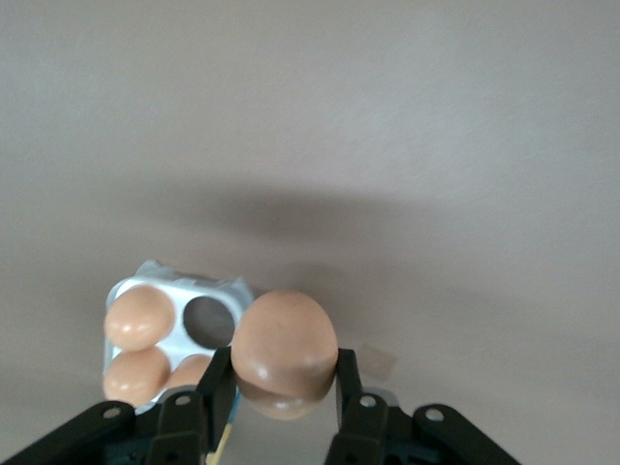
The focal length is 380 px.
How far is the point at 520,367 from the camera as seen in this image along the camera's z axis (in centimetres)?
27.5

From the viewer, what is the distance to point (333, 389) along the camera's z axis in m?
0.288

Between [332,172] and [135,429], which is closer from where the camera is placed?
[135,429]

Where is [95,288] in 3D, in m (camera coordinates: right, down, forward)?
(-0.177, 0.044, 0.303)

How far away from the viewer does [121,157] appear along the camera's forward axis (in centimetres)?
28.3

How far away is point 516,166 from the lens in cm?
25.3

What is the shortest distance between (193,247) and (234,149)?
0.082 metres

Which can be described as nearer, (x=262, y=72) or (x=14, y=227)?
(x=262, y=72)

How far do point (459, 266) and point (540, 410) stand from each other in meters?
0.127

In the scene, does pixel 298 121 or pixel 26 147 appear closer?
pixel 298 121

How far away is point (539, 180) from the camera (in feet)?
0.830

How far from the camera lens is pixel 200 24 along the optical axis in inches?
10.32

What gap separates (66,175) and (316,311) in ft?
0.820

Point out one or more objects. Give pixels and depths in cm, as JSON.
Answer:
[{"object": "egg", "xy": [285, 351], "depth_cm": 13.7}]

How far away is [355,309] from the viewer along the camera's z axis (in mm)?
282

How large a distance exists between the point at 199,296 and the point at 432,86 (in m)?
0.218

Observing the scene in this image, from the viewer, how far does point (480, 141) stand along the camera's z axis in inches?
9.98

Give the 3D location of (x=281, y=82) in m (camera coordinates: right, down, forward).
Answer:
(-0.022, -0.106, 0.262)
